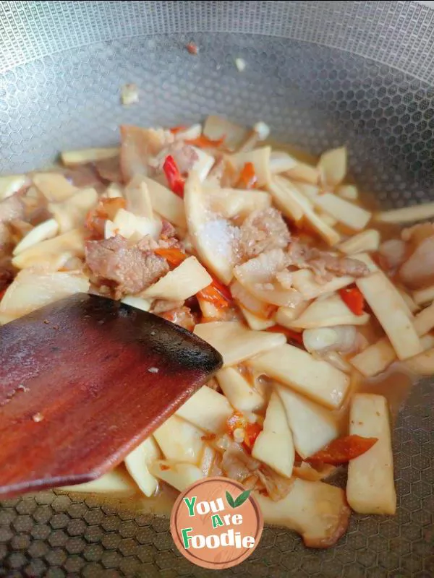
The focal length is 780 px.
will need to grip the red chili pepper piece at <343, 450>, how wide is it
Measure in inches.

0.4 in or so.

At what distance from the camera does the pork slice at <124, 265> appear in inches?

It's roughly 14.1 in from the lens.

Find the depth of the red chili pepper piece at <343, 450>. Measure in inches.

Roughly 13.3 in from the viewpoint.

